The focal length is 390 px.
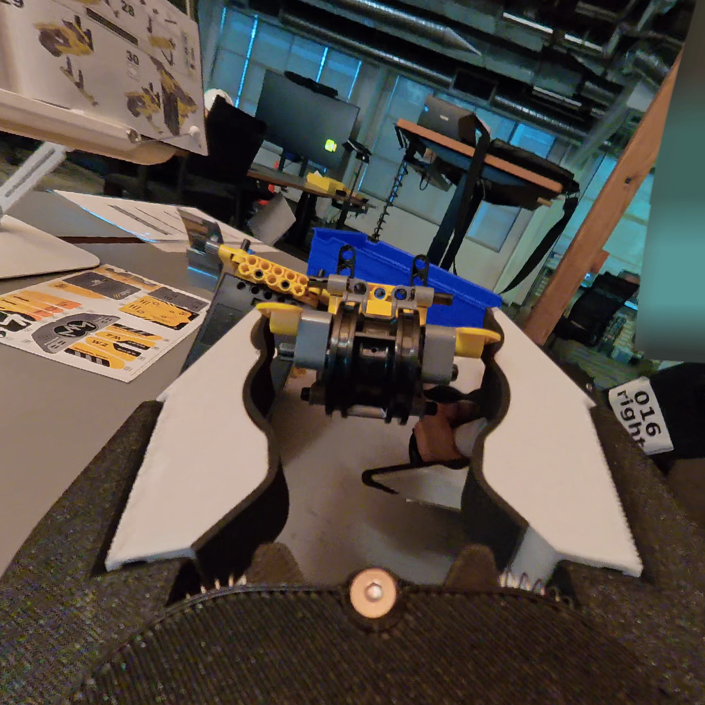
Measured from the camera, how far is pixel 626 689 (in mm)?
42

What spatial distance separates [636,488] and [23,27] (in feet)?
1.412

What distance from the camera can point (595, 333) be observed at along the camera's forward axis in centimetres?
374.7

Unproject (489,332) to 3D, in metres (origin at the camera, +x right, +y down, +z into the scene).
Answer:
(0.040, -0.006, 0.110)

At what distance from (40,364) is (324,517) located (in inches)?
8.23

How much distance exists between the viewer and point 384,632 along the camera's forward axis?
0.050 metres

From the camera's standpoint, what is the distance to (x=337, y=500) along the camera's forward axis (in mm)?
255

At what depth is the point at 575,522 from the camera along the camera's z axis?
0.205 feet

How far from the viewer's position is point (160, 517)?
68mm

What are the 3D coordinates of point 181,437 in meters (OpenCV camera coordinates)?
(-0.034, 0.017, 0.083)

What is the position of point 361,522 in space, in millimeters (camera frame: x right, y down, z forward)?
(7, 106, 244)

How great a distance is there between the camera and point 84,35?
0.314 m

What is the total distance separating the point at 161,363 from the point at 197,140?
0.869 feet

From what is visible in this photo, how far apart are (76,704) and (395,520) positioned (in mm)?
229

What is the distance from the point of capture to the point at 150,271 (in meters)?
0.473

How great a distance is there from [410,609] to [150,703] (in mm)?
30

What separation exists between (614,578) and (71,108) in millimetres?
424

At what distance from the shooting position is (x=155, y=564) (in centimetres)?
6.2
